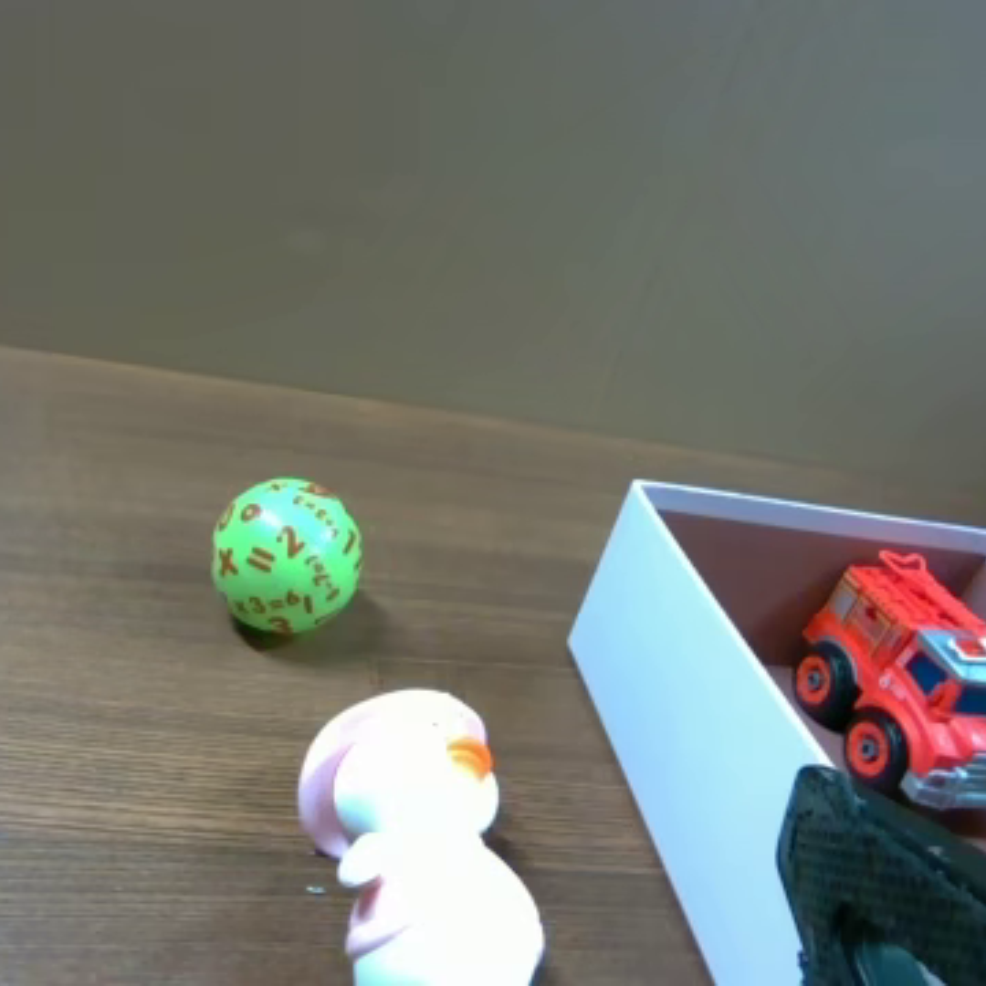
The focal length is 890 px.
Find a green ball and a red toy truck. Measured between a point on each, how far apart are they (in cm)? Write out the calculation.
Green ball: at (288, 546), depth ~ 35.2 cm
Red toy truck: at (916, 680), depth ~ 36.2 cm
Difference across the image ~ 26.2 cm
Depth difference = 36.2 - 35.2 = 1.0 cm
Total distance = sqrt(difference across the image**2 + depth difference**2) = sqrt(26.2**2 + 1.0**2) = 26.2 cm
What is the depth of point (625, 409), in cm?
65.1
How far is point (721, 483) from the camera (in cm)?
62.5
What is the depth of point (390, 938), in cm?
23.2
